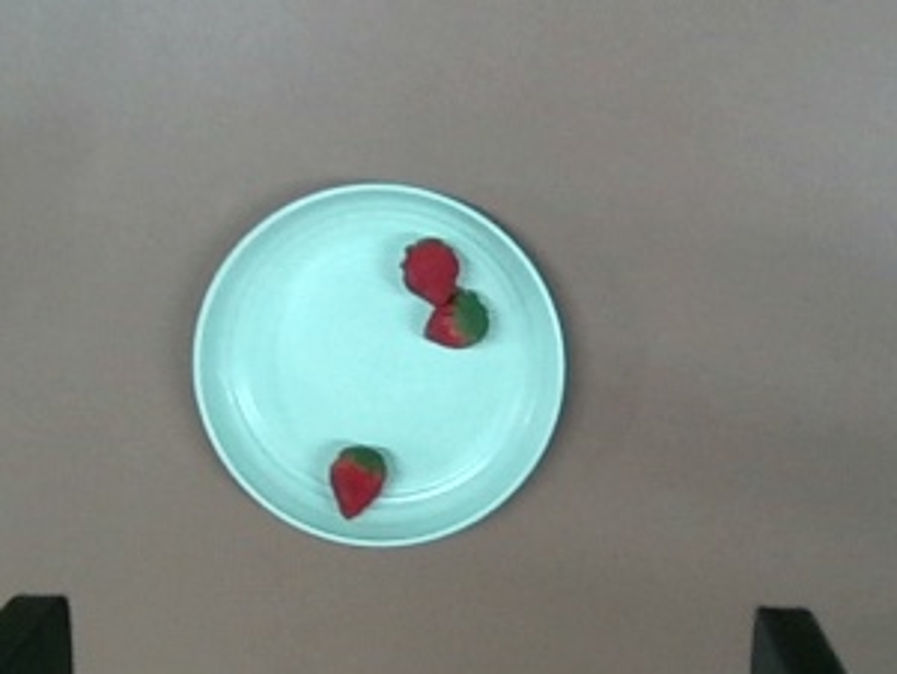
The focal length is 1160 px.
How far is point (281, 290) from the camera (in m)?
0.635
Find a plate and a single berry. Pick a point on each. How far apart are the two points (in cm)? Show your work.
Plate: at (299, 359), depth ≈ 64.2 cm
Single berry: at (356, 484), depth ≈ 62.6 cm
Gap in the image plane ≈ 7.4 cm
Depth gap = 64.2 - 62.6 = 1.6 cm
Straight-line distance = sqrt(gap in the image plane^2 + depth gap^2) = sqrt(7.4^2 + 1.6^2) = 7.6 cm
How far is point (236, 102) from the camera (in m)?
0.629
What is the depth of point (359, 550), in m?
0.661
